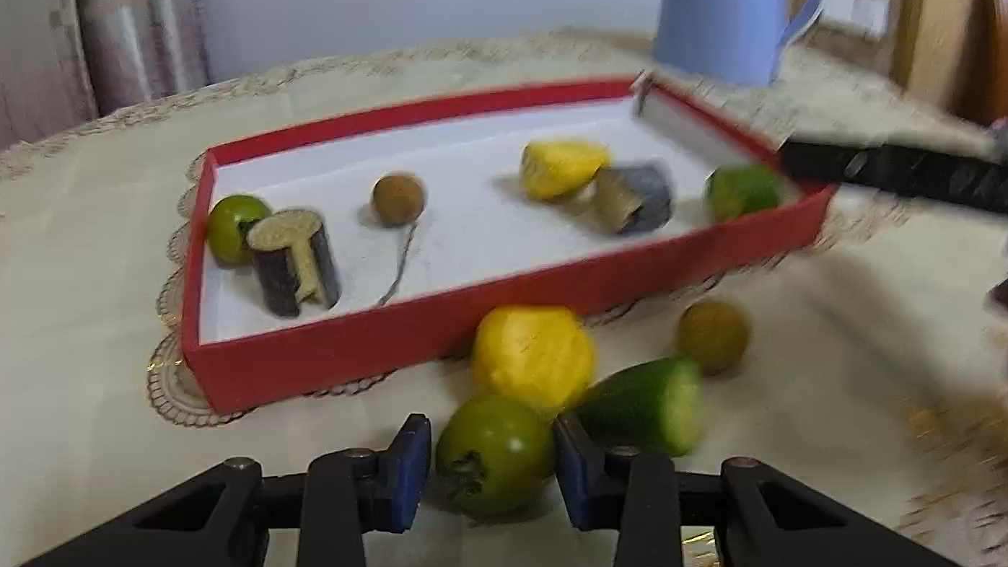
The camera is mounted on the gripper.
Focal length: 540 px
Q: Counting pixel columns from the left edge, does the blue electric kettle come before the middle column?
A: No.
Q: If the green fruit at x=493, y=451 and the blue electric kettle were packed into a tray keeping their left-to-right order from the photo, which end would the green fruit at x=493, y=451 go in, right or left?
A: Left.
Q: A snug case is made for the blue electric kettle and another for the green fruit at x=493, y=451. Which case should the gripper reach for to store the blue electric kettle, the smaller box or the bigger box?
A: The bigger box.
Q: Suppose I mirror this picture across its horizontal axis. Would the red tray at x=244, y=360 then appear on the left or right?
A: Left.
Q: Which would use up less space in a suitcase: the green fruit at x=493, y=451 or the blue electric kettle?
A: The green fruit.
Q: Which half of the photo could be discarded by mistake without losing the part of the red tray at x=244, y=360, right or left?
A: Right.
